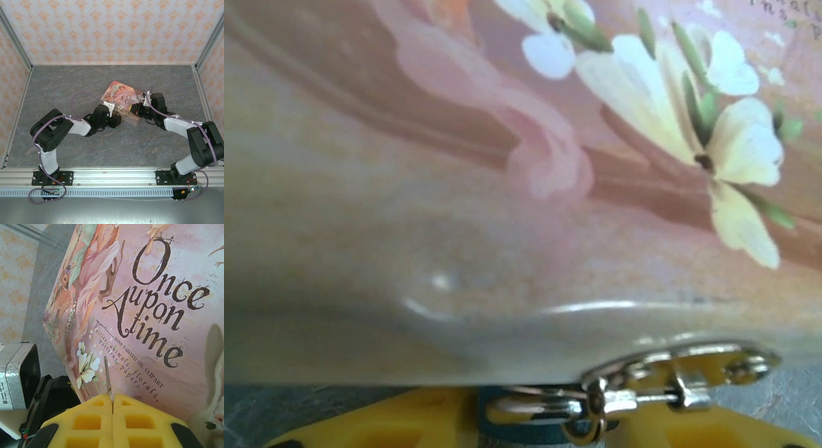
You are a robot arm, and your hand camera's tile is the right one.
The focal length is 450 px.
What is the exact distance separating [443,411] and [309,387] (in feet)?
0.128

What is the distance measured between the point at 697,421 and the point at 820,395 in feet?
0.410

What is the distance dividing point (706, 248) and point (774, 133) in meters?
0.022

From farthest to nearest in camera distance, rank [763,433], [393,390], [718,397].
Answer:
[718,397], [393,390], [763,433]

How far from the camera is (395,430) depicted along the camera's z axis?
0.071m

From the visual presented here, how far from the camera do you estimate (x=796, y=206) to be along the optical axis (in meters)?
0.047

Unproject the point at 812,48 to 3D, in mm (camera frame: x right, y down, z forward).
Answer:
(42, -26, 64)

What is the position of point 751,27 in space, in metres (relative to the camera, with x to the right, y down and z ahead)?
(0.031, -0.026, 0.059)

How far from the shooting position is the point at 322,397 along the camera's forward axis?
0.094m

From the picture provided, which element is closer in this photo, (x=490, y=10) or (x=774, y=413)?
(x=490, y=10)

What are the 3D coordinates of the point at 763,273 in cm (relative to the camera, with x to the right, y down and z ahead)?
(2.2, 0.5, 4.0)

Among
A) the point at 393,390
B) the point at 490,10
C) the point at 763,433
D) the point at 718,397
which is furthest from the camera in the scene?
the point at 718,397

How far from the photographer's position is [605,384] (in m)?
0.047

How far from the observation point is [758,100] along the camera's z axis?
2.06 inches

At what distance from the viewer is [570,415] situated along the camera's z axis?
0.058m

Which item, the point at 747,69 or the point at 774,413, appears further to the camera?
the point at 774,413

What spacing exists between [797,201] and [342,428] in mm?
70

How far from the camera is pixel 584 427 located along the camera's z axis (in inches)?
2.51

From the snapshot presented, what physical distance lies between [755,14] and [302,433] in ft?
0.293

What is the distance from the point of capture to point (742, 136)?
0.157ft

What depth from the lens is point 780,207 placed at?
4.6 cm

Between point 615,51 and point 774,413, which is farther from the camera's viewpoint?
point 774,413

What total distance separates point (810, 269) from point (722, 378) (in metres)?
0.015
